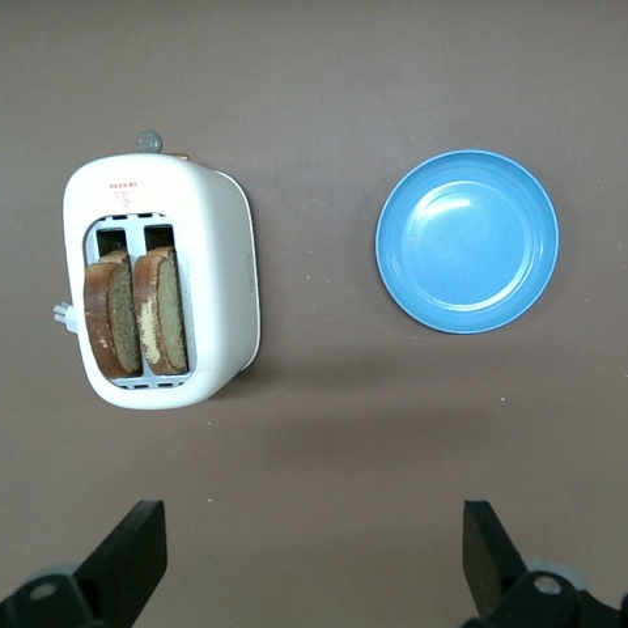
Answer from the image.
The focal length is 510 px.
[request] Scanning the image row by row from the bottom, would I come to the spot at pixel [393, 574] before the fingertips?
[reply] yes
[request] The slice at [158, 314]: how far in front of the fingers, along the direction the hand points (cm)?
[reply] 22.8
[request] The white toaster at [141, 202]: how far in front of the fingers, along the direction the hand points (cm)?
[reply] 26.0
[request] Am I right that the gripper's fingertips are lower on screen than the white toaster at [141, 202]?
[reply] yes
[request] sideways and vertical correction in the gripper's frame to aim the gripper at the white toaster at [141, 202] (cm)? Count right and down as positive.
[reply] (-15.8, -13.6)
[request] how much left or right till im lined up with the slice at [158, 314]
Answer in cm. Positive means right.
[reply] -13.5
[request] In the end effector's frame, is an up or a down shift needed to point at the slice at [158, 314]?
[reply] up
